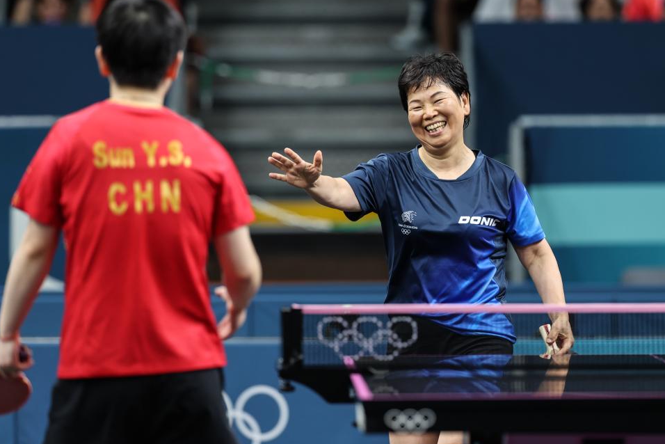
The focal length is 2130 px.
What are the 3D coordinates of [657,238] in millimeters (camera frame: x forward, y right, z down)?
(12887, 1964, 99)

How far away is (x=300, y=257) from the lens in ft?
52.5

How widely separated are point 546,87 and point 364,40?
16.3 feet

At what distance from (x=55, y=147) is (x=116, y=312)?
0.41 meters

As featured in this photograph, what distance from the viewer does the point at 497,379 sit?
5.70 metres

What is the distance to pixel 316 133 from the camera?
695 inches

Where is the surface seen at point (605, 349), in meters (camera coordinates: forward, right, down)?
(7.90, 1.01, 0.47)

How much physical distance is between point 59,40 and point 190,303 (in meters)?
9.33

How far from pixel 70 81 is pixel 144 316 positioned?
9298 millimetres

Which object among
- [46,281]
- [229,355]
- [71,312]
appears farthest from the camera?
[46,281]

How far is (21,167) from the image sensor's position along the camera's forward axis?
12.7m

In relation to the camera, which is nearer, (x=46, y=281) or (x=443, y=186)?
(x=443, y=186)

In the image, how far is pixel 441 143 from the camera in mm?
7122

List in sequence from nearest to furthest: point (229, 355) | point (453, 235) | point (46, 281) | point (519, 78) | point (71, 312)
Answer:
point (71, 312), point (453, 235), point (229, 355), point (46, 281), point (519, 78)

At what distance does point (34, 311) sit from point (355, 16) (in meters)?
9.47

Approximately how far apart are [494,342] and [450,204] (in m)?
0.48

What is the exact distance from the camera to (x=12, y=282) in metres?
5.00

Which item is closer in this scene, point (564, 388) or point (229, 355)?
point (564, 388)

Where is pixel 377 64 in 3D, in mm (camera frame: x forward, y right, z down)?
(18827, 396, -1390)

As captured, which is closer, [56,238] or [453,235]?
[56,238]

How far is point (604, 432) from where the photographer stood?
5.17 meters

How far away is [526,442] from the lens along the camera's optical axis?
7.15m

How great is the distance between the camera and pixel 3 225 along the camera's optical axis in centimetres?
1268
